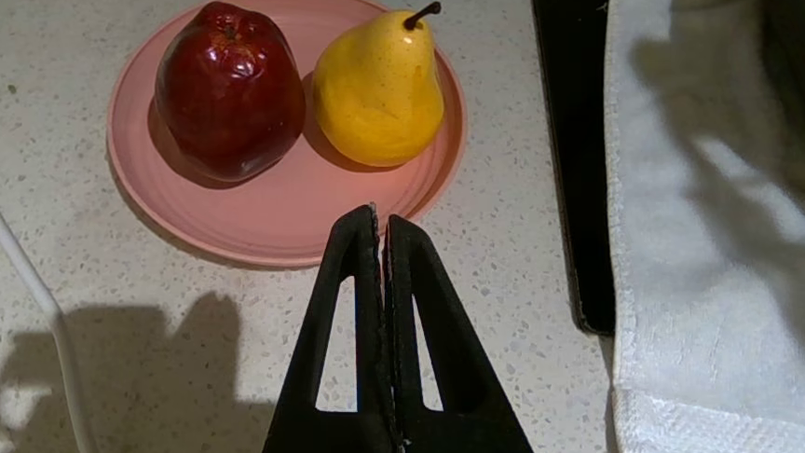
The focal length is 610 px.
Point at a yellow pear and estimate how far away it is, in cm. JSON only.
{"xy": [376, 91], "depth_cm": 29.2}
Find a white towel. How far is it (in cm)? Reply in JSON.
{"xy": [762, 371], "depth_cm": 29.2}
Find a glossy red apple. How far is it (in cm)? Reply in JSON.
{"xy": [227, 79], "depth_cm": 27.1}
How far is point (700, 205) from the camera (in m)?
0.337
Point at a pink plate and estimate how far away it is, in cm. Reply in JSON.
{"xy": [257, 222], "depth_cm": 32.3}
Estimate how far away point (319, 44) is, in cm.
38.3
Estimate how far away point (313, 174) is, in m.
0.338
